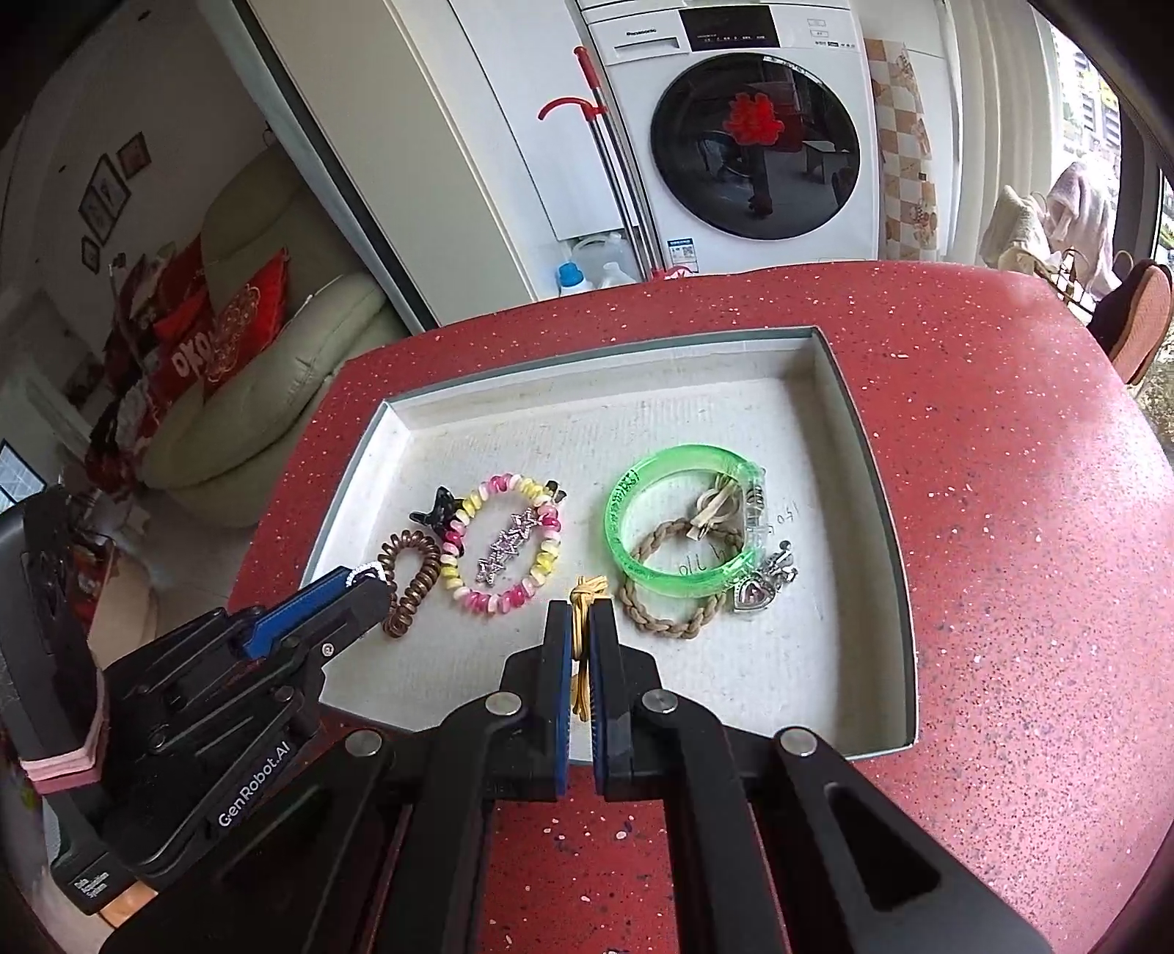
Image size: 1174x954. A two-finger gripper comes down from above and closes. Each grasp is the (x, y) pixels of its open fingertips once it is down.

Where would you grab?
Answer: [[596, 557], [787, 516]]

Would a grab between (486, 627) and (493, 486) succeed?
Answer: Yes

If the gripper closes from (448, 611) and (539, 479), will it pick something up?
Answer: Yes

